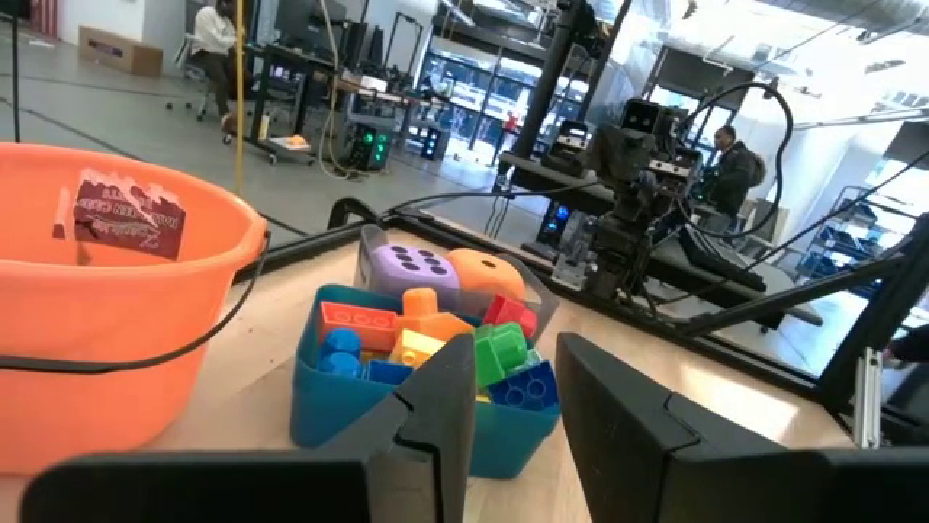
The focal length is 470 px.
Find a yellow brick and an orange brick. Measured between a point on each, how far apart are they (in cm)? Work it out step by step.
Yellow brick: at (414, 349), depth ≈ 34.5 cm
Orange brick: at (372, 321), depth ≈ 36.7 cm
Offset across the image ≈ 4.0 cm
Depth offset = 36.7 - 34.5 = 2.2 cm
Straight-line distance = sqrt(offset across the image^2 + depth offset^2) = sqrt(4.0^2 + 2.2^2) = 4.6 cm
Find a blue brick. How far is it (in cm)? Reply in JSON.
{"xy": [527, 391], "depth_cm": 33.2}
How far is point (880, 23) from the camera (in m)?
3.707
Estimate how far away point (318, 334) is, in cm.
36.8
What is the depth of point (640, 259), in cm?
73.0
